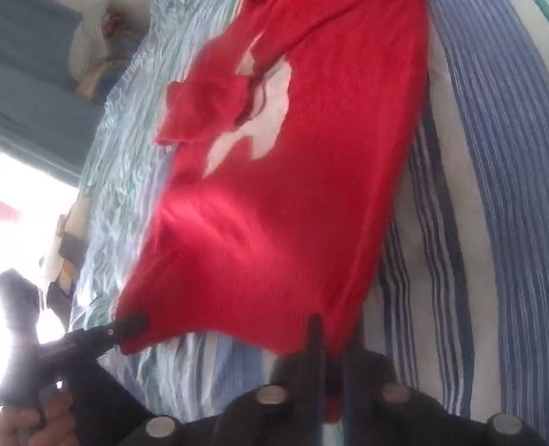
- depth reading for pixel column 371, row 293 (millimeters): 172
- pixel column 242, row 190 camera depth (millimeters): 243
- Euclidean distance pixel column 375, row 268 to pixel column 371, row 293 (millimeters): 12
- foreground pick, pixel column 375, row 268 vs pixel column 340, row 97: pixel column 375, row 268
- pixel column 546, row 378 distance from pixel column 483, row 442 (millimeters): 66
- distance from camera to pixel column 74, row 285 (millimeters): 867
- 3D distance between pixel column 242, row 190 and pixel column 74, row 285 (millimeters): 844
